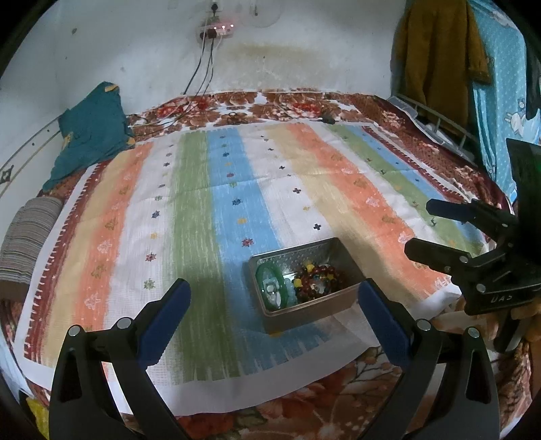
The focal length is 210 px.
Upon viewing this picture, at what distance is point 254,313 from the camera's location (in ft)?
0.913

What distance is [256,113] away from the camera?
2.784ft

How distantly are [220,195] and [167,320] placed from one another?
0.407 metres

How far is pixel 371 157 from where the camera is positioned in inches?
26.17

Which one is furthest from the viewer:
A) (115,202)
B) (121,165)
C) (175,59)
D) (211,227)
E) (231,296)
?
(175,59)

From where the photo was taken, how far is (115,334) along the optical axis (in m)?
0.054

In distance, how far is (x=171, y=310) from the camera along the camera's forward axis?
0.275ft

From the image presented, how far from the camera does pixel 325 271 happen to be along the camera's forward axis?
329 mm

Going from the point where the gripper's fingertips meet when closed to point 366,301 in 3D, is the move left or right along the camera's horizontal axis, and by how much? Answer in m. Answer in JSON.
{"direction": "right", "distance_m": 0.049}

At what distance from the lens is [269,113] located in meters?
0.859

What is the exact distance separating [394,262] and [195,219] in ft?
1.332

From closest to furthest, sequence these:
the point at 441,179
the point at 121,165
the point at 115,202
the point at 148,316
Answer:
the point at 148,316 → the point at 115,202 → the point at 121,165 → the point at 441,179

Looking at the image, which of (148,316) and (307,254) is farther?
(307,254)

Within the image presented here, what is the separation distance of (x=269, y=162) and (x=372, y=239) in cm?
34.7

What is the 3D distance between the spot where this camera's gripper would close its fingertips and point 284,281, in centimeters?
19.3

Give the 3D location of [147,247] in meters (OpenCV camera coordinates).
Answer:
(-0.244, 0.047, 0.345)

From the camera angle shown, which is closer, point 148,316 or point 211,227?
point 148,316

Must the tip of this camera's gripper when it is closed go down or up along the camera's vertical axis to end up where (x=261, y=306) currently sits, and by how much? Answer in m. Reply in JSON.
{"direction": "down", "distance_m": 0.061}

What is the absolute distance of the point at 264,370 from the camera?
8.39 inches

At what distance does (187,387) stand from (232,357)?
7.7cm

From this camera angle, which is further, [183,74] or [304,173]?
[183,74]

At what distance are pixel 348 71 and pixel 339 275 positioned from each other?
1.241 metres

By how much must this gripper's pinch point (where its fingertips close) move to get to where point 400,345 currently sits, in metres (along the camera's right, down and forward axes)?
(0.049, 0.013, -0.071)

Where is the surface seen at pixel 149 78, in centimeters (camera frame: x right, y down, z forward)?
(-63.1, -73.6, 72.2)

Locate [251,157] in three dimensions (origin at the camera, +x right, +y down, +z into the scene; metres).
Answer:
(-0.067, -0.195, 0.590)

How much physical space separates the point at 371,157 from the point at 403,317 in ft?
2.345

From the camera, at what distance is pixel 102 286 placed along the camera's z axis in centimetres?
27.0
